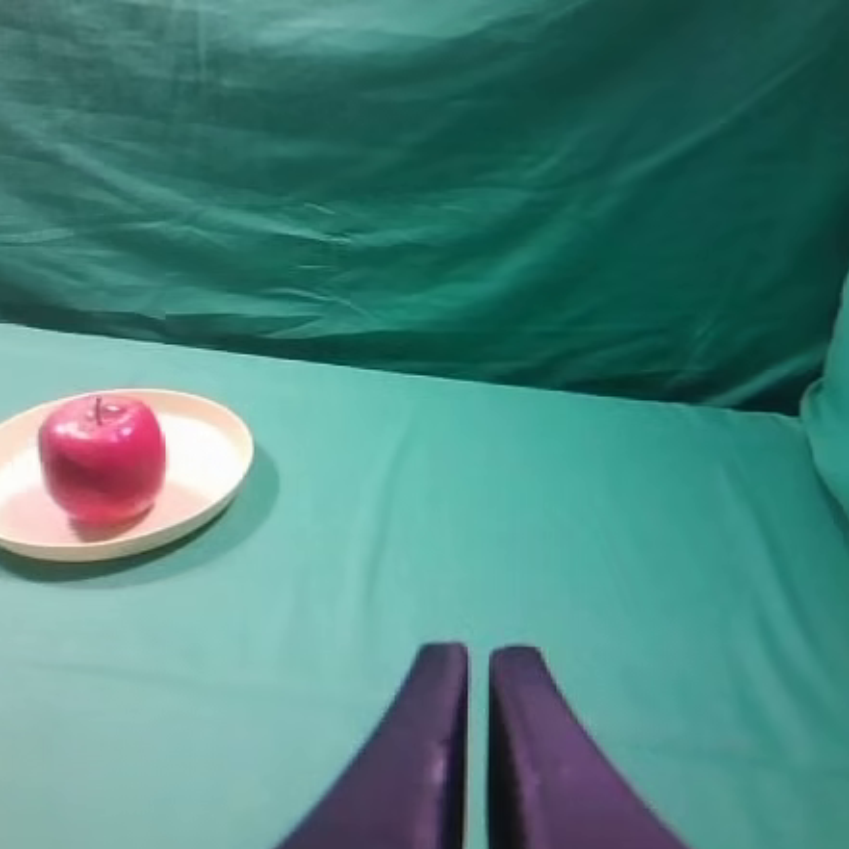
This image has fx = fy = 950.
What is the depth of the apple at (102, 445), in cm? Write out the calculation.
Real size ≈ 8.1 cm
Endpoints: (102, 395), (102, 524)
Size in pixels = 524 - 395 = 129 px
Depth = focal length · real size / size in pixels = 950 · 8.1 / 129 = 59.7 cm
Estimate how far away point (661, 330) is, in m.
0.794
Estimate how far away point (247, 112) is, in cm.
74.3
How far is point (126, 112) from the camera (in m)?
0.763
